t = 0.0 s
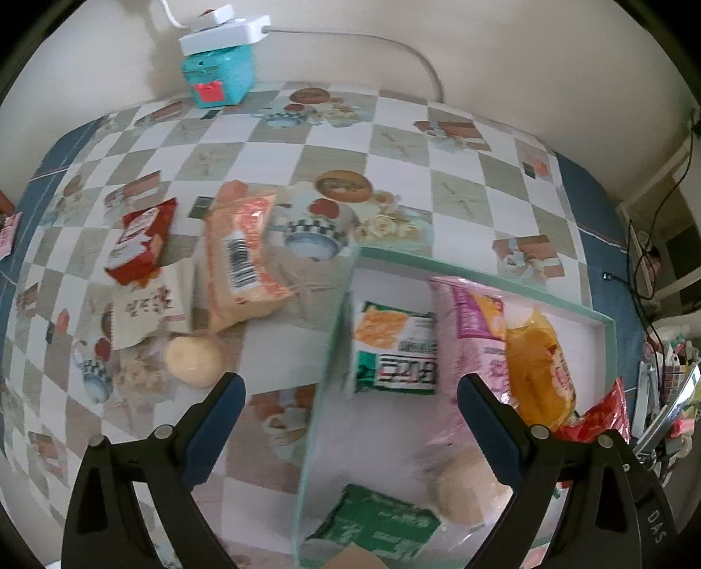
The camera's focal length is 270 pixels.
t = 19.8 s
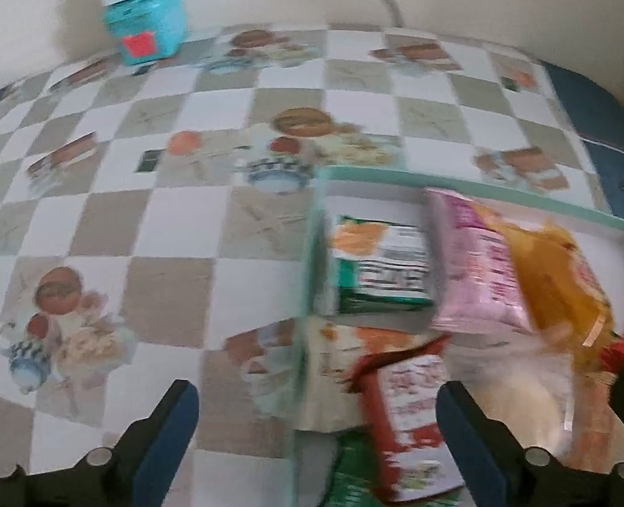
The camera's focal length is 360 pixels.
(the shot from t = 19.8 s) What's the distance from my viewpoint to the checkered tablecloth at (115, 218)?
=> 24.7 cm
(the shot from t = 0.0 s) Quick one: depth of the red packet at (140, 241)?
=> 15.5 cm
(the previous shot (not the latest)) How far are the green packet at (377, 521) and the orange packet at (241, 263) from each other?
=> 18.4 cm
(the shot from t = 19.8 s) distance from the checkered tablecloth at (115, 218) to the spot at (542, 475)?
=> 29.3 cm
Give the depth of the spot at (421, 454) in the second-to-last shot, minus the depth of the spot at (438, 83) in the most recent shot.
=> -15.9 cm
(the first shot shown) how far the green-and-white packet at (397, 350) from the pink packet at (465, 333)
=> 4.2 cm
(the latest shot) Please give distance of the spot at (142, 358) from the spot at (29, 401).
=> 10.6 cm
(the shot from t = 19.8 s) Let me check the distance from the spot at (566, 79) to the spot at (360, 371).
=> 50.3 cm
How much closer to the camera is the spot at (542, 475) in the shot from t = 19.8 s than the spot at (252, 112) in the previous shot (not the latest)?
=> 20.1 cm
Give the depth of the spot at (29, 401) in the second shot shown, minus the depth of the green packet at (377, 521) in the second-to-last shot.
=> 5.3 cm
